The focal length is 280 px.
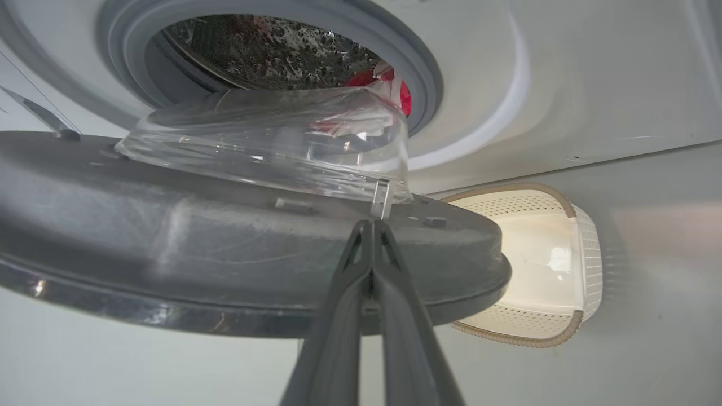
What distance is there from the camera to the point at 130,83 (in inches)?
10.63
